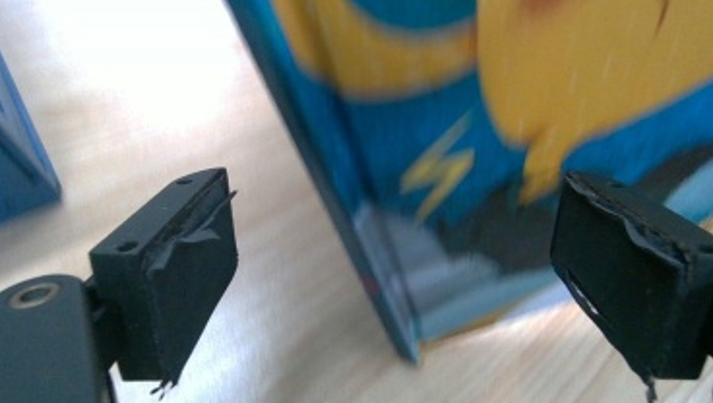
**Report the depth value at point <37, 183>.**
6.3 in

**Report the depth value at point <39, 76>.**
8.2 in

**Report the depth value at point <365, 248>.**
4.0 in

